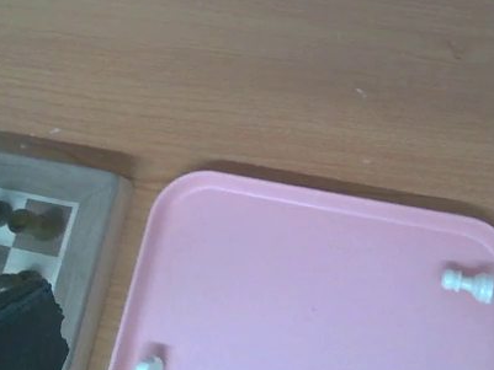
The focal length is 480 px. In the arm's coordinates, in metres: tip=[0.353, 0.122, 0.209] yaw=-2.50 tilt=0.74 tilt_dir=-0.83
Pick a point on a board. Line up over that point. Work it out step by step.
Board: at (89, 197)
Where the gripper would land: (323, 298)
Error right in the picture ≈ -0.139 m
Error up in the picture ≈ 0.056 m
Picture right, in the arm's axes = (cos(yaw), sin(yaw)) = (cos(-2.50), sin(-2.50)) = (-0.801, -0.598)
Picture up, in the arm's axes = (-sin(yaw), cos(yaw)) = (0.598, -0.801)
Move = error right * picture right + error up * picture up = -0.139 * (-0.801, -0.598) + 0.056 * (0.598, -0.801) = (0.145, 0.038) m
Goal = tip + move = (0.353, 0.122) + (0.145, 0.038) = (0.498, 0.160) m
Length of the move = sqrt(0.145^2 + 0.038^2) = 0.150 m
Lined up before the move (within 0.02 m)? 0.150 >= 0.02, so no
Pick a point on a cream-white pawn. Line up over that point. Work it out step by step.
Cream-white pawn: at (481, 285)
Where the gripper would land: (323, 298)
Error right in the picture ≈ 0.087 m
Error up in the picture ≈ 0.008 m
Picture right, in the arm's axes = (cos(yaw), sin(yaw)) = (cos(-2.50), sin(-2.50)) = (-0.801, -0.598)
Picture up, in the arm's axes = (-sin(yaw), cos(yaw)) = (0.598, -0.801)
Move = error right * picture right + error up * picture up = 0.087 * (-0.801, -0.598) + 0.008 * (0.598, -0.801) = (-0.065, -0.058) m
Goal = tip + move = (0.353, 0.122) + (-0.065, -0.058) = (0.288, 0.064) m
Length of the move = sqrt((-0.065)^2 + (-0.058)^2) = 0.087 m
Lined up before the move (within 0.02 m)? 0.087 >= 0.02, so no
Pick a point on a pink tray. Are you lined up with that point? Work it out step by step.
Pink tray: at (295, 310)
Where the gripper would land: (323, 298)
Error right in the picture ≈ -0.016 m
Error up in the picture ≈ -0.007 m
Picture right, in the arm's axes = (cos(yaw), sin(yaw)) = (cos(-2.50), sin(-2.50)) = (-0.801, -0.598)
Picture up, in the arm's axes = (-sin(yaw), cos(yaw)) = (0.598, -0.801)
Move = error right * picture right + error up * picture up = -0.016 * (-0.801, -0.598) + (-0.007) * (0.598, -0.801) = (0.009, 0.015) m
Goal = tip + move = (0.353, 0.122) + (0.009, 0.015) = (0.362, 0.137) m
Length of the move = sqrt(0.009^2 + 0.015^2) = 0.017 m
Lined up (within 0.02 m)? 0.017 < 0.02, so yes
